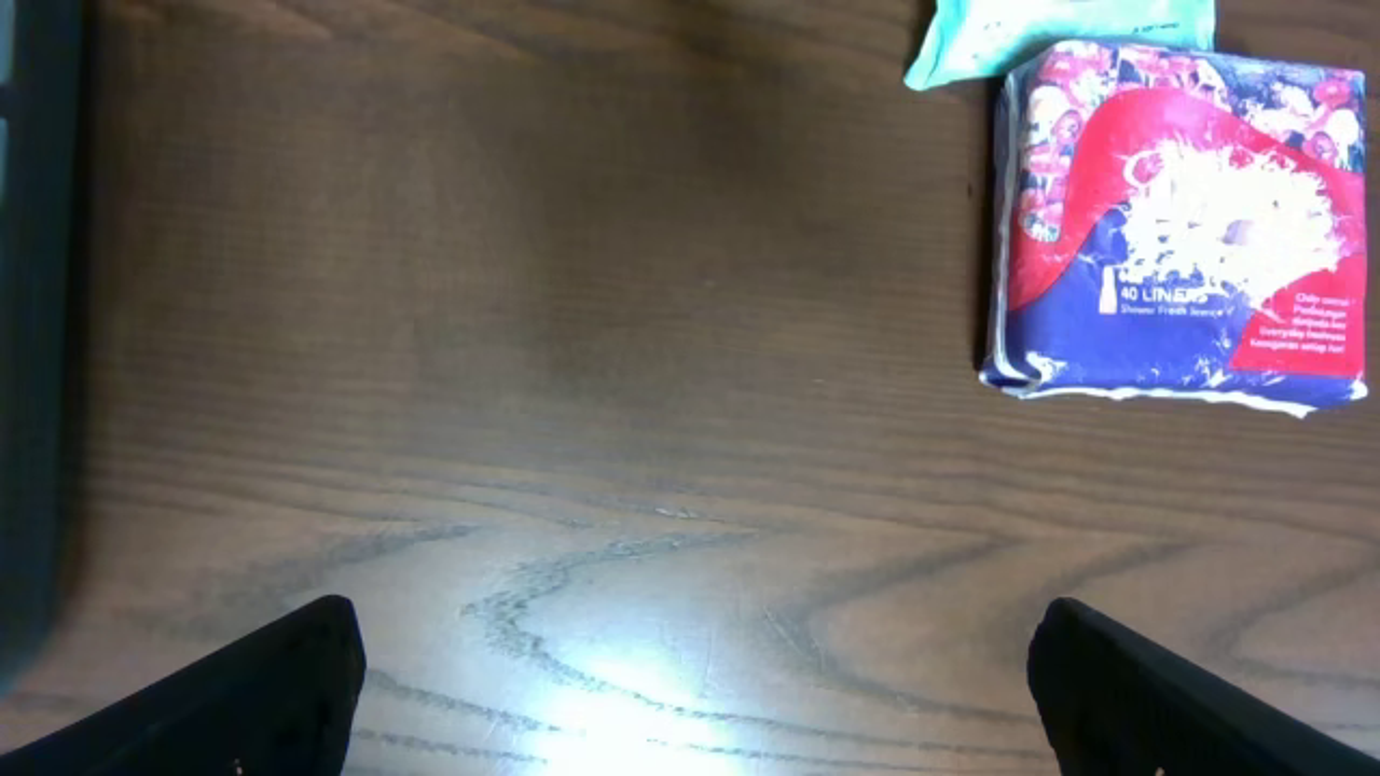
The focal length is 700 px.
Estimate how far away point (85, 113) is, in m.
0.251
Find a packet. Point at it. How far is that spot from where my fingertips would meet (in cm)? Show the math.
Where the fingertips would meet: at (689, 637), depth ~ 9.5 cm
Packet: at (1180, 268), depth ~ 23.8 cm
Forward = object depth - fingertip depth = 23.8 - 9.5 = 14.3 cm
Right of the fingertips ~ 16.7 cm
Down from the fingertips ~ -7.5 cm
Total distance = sqrt(forward**2 + right**2 + down**2) = sqrt(14.3**2 + 16.7**2 + (-7.5)**2) = 23.2 cm
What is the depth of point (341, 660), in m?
0.092
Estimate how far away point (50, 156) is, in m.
0.240
